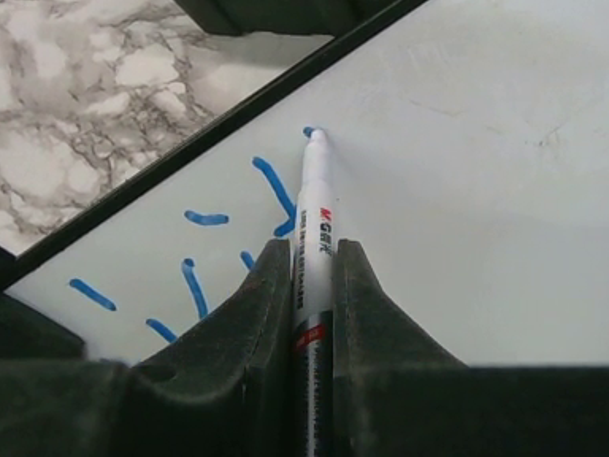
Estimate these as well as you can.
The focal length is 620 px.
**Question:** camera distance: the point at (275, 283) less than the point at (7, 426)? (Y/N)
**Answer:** N

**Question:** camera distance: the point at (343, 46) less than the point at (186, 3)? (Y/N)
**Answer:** Y

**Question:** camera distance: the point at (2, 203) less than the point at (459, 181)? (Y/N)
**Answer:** N

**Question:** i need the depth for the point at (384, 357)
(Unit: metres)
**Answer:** About 0.084 m

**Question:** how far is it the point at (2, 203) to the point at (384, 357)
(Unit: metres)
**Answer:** About 0.505 m

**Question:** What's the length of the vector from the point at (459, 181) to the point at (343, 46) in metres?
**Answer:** About 0.059 m

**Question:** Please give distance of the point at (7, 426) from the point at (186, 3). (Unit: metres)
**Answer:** About 0.447 m

